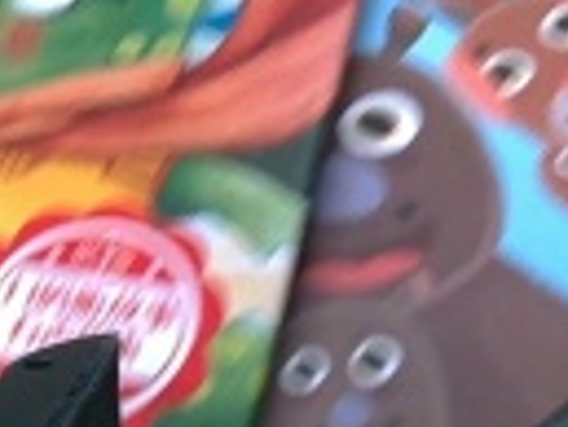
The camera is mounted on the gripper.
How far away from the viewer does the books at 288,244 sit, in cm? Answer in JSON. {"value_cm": 13.6}
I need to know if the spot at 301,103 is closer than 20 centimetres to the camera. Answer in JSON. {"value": true}
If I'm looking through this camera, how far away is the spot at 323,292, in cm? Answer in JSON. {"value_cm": 13.5}
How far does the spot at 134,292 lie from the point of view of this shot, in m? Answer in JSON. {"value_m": 0.122}
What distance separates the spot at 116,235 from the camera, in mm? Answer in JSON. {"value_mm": 131}
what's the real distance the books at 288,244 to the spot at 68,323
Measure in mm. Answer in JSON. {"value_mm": 33}
